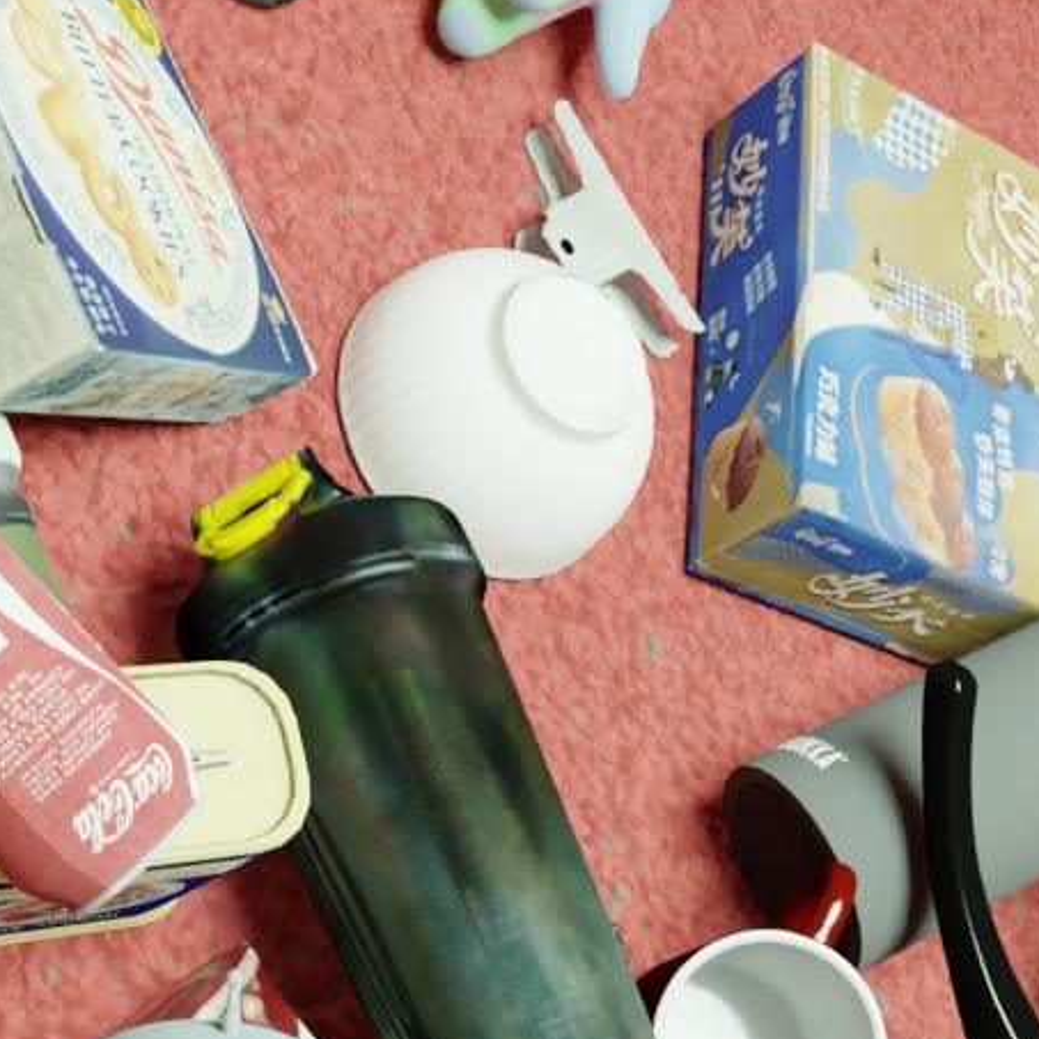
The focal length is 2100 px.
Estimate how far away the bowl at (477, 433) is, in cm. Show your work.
Endpoints: (495, 247), (495, 579)
Real size ≈ 11.5 cm
Apparent size = 579 − 247 = 332 px
Depth = focal length × real size / apparent size = 2100 × 11.5 / 332 = 72.7 cm
